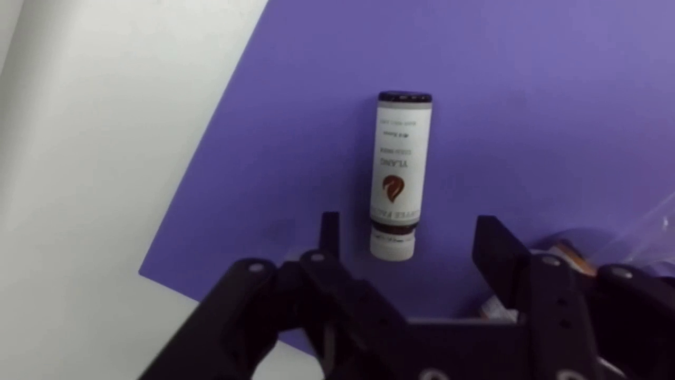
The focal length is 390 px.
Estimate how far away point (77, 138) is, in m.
0.19
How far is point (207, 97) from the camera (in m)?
0.18
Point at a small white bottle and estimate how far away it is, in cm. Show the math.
Position in the image: (402, 164)
Edge pixels: (392, 261), (405, 91)
Span in the image = sqrt((405 - 392)^2 + (261 - 91)^2) = 170 px
Actual span ≈ 8.2 cm
Depth = focal length * actual span / span in the image = 390 * 8.2 / 170 = 18.8 cm
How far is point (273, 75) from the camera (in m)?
0.18
